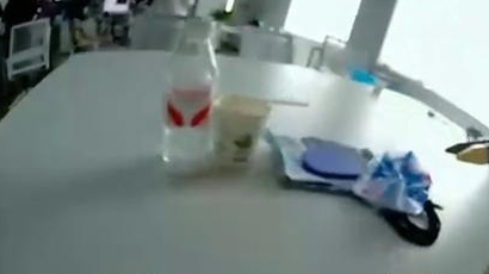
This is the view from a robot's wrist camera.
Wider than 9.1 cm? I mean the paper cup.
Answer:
Nope.
